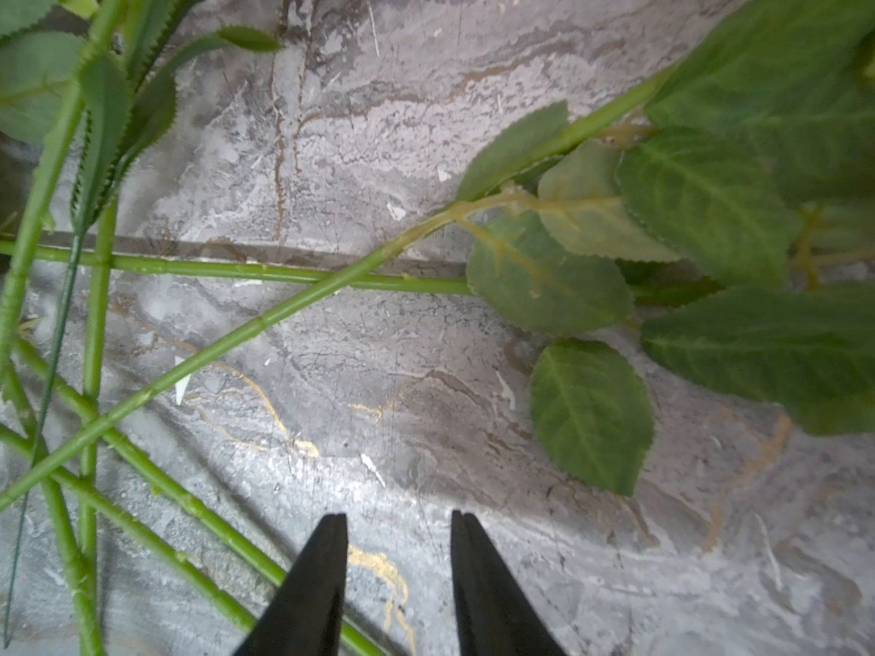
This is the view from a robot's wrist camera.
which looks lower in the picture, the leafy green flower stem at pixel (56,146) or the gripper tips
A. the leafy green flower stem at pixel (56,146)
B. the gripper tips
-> B
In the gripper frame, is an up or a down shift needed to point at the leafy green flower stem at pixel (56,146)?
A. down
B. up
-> B
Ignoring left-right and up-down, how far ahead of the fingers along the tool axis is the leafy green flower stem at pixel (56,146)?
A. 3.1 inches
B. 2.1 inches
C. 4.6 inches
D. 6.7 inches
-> B
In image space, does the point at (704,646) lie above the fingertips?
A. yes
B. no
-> B
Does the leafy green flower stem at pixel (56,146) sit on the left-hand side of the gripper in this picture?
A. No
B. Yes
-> B
